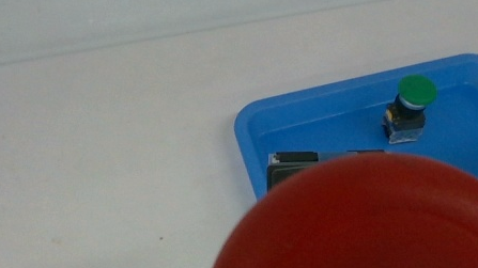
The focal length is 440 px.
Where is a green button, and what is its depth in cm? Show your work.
Position in the image: (416, 88)
Edge pixels: (398, 90), (436, 90)
Size in the image = 436 - 398 = 38 px
True size ≈ 3.8 cm
Distance from the camera = focal length × true size / size in the image = 440 × 3.8 / 38 = 44.0 cm
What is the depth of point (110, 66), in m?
0.514
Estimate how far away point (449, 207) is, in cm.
6.8
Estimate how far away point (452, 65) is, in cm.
51.1
